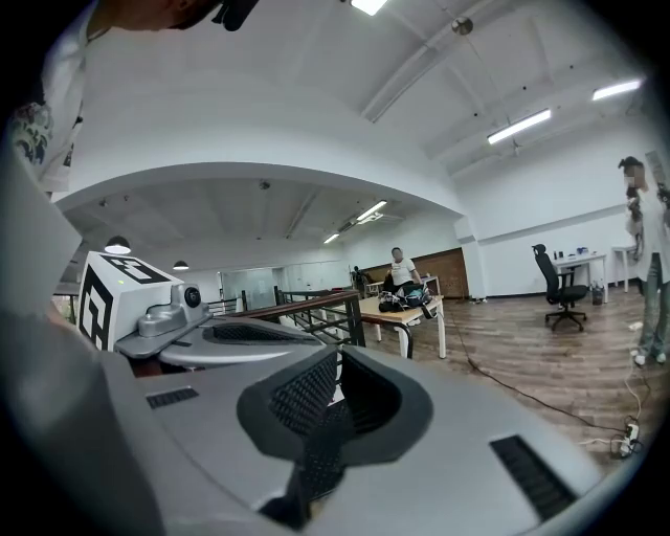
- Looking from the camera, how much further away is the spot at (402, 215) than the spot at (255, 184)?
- ~1.62 m
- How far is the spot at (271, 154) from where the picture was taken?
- ~1.17 m
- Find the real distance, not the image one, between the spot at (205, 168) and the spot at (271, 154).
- ~0.59 m
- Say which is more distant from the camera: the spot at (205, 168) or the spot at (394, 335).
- The spot at (394, 335)
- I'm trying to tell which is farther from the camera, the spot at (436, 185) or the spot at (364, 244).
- The spot at (364, 244)
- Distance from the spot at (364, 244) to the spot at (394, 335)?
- ~4.16 m
